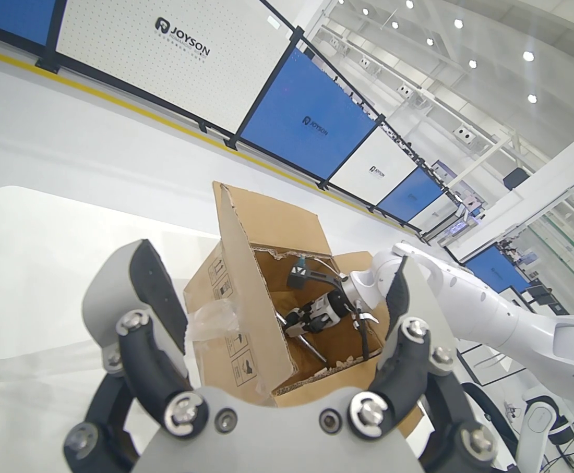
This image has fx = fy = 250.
<question>I want to know how far the surface at (416, 233) is from the camera. [centimetres]</question>
<answer>520</answer>
<question>what is distance of the surface at (418, 117) to the camera
[centimetres]</question>
<answer>698</answer>
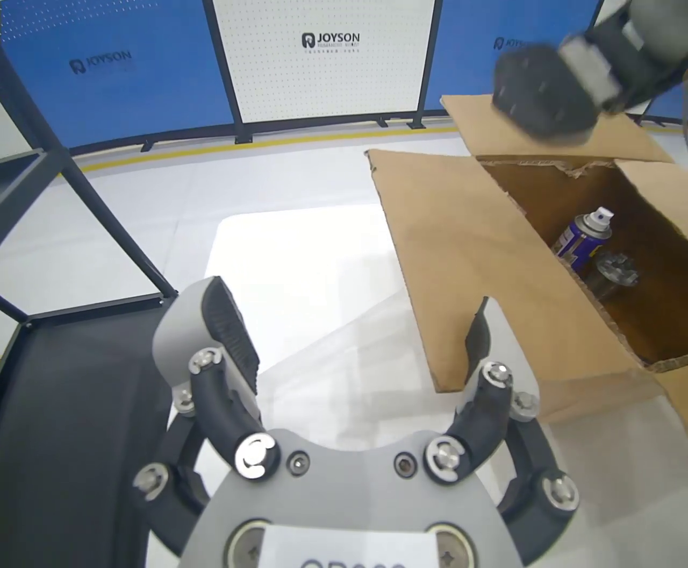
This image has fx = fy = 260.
<question>I want to know how far the surface at (291, 363) is from the camera. [centimetres]</question>
<answer>29</answer>
<question>what is distance of the surface at (293, 413) to the camera
[centimetres]</question>
<answer>26</answer>
